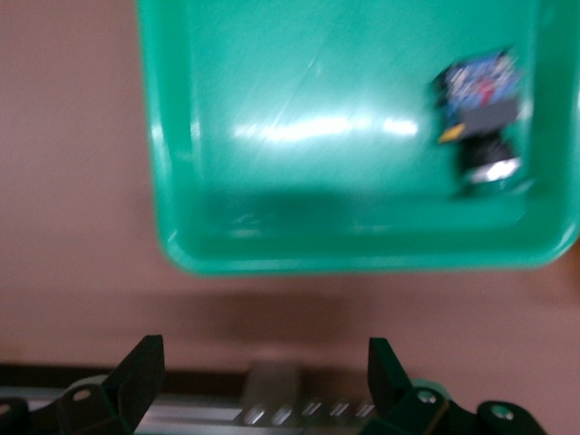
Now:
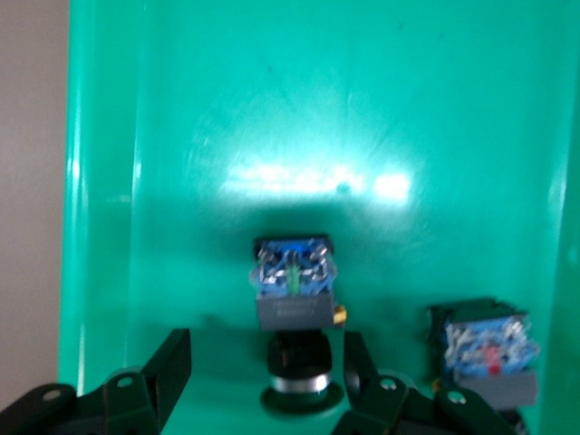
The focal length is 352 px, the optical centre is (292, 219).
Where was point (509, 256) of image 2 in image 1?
[496, 30]
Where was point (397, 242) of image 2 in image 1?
[404, 29]
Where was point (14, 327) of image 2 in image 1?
[104, 144]
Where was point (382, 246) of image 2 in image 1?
[393, 34]
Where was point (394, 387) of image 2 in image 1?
on the gripper
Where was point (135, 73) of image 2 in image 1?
out of view
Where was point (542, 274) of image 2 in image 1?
[524, 41]
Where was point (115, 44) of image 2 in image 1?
out of view
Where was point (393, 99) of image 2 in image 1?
out of view
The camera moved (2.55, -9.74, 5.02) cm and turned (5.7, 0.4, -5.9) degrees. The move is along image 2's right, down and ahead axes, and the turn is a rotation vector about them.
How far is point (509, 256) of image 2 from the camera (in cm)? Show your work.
Match in image 1: (496, 30)
Lens distortion: small
Corrected for the turn = (496, 30) rotated by (-5.7, -0.4, 5.9) degrees = (500, 94)
Parallax in y = 94 - 256 = -162 px
Pixels from centre = 94 - 219 = -125 px
Depth = (focal length * move down - pixels from centre * move ahead) / parallax = (352 * (-9.74) - (-125) * 5.02) / (-162) = (-3428.48 - (-627.5)) / (-162) = -2800.98 / (-162) = 17.3 cm
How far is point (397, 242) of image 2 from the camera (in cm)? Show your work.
Match in image 1: (404, 29)
Lens distortion: small
Corrected for the turn = (404, 29) rotated by (-5.7, -0.4, 5.9) degrees = (413, 84)
Parallax in y = 84 - 242 = -158 px
Pixels from centre = 84 - 219 = -135 px
Depth = (focal length * move down - pixels from centre * move ahead) / parallax = (352 * (-9.74) - (-135) * 5.02) / (-158) = (-3428.48 - (-677.7)) / (-158) = -2750.78 / (-158) = 17.4 cm
